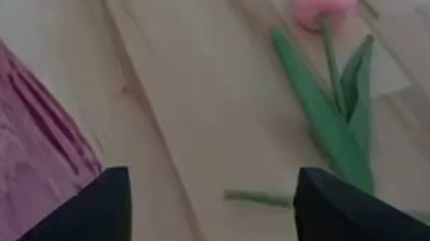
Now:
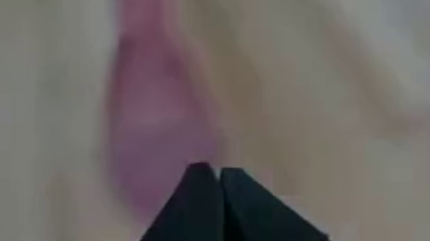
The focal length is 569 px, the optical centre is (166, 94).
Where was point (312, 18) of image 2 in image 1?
out of view
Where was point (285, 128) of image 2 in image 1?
[193, 141]
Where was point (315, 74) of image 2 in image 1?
[226, 63]
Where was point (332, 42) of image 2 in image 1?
[246, 20]
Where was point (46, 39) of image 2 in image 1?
out of view
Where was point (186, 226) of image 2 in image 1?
on the gripper
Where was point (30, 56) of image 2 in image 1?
out of view
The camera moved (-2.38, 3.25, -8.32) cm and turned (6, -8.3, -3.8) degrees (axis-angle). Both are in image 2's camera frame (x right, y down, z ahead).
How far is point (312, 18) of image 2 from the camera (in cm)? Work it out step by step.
Same point in image 1: out of view, so can't triangulate
Depth by eye ≈ 42.2 cm
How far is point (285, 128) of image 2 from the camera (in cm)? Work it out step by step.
Same point in image 1: (193, 141)
Lens distortion: small
Without the rotation = (193, 141) rotated by (-6, 8.3, 3.8) degrees = (272, 208)
Parallax in y = 208 − 128 = 80 px
Pixels from centre = 208 − 94 = 114 px
Depth = (focal length × move down − pixels from centre × move ahead) / parallax = (569 × 3.25 − 114 × (-8.32)) / 80 = (1849.25 − (-948.48)) / 80 = 2797.73 / 80 = 35.0 cm
